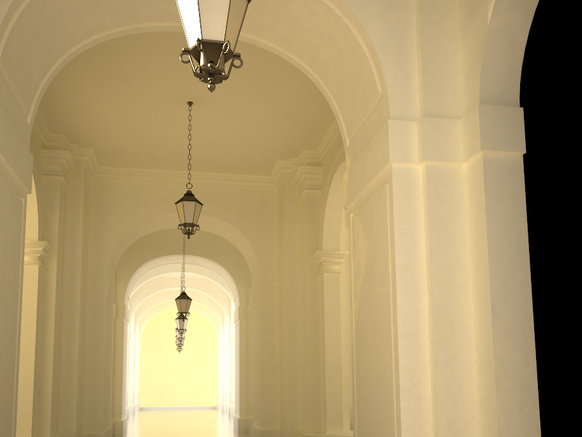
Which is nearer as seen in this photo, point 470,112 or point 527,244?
point 527,244

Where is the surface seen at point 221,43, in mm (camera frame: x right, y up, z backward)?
(-421, 1038, -3587)

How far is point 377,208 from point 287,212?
742 centimetres

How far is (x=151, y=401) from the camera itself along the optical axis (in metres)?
36.8

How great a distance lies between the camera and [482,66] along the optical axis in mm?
5441

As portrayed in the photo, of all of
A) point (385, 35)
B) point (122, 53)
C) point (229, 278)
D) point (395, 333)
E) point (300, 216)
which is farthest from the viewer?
point (229, 278)

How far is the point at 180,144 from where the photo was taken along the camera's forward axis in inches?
486

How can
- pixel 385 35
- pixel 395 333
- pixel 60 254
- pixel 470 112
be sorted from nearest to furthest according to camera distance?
pixel 395 333, pixel 470 112, pixel 385 35, pixel 60 254

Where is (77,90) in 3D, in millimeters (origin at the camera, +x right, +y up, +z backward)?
(-3725, 2186, -10176)

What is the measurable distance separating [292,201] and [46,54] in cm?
768

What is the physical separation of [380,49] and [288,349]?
7907 millimetres

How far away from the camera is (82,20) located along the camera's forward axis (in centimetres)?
626

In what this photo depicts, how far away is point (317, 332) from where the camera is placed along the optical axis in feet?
38.4

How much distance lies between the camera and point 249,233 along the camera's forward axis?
547 inches

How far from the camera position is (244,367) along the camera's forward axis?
17266mm

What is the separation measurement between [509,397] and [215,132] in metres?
8.58

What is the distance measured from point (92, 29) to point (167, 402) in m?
34.4

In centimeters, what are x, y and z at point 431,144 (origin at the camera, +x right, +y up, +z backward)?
(132, 68, -549)

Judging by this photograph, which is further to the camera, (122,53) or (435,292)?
(122,53)

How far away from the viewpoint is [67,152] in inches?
454

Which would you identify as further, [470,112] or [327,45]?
[327,45]

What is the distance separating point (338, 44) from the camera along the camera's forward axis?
20.9 ft

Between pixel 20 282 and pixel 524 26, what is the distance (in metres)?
5.45
